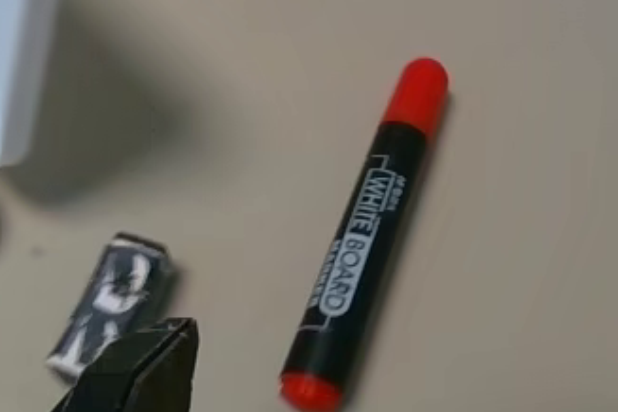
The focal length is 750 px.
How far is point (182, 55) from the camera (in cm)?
24.5
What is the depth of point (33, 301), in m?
0.206
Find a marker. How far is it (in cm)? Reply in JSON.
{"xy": [346, 293], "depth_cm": 20.4}
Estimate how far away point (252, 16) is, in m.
0.254
